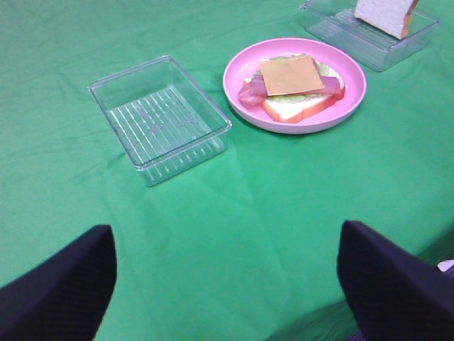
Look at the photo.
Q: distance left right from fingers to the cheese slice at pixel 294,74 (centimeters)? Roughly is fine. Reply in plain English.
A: The lateral shift required before the jaws line up with the cheese slice at pixel 294,74 is 11 cm to the right.
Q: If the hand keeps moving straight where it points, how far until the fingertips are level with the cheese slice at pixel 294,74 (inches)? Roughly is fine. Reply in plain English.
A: The forward offset of the cheese slice at pixel 294,74 from the gripper's fingertips along the tool axis is 17 in.
